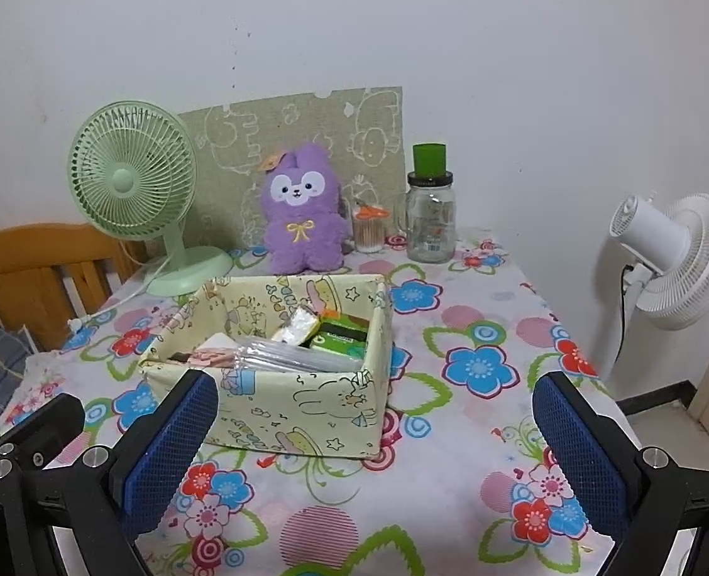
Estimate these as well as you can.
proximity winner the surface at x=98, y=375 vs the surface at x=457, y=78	The surface at x=98, y=375.
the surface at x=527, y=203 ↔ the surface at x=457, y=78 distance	28.1 cm.
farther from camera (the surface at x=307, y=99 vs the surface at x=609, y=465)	The surface at x=307, y=99.
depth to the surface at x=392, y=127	64.0 cm.
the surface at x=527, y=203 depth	69.7 cm.
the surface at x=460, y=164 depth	66.8 cm.
